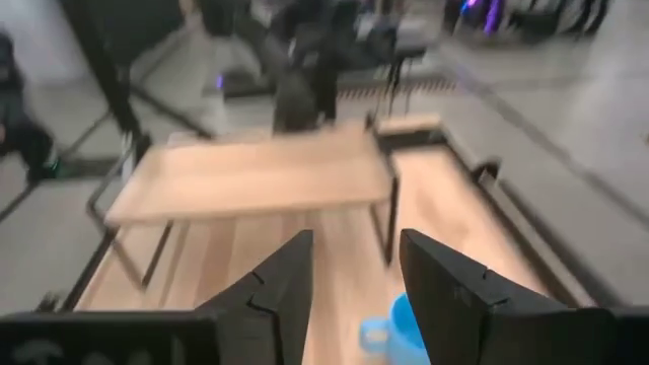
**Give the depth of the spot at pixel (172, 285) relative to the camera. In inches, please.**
~20.8in

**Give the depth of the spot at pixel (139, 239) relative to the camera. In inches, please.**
~24.1in

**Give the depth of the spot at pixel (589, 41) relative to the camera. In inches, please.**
~155.3in

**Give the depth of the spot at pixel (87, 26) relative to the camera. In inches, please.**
~23.1in

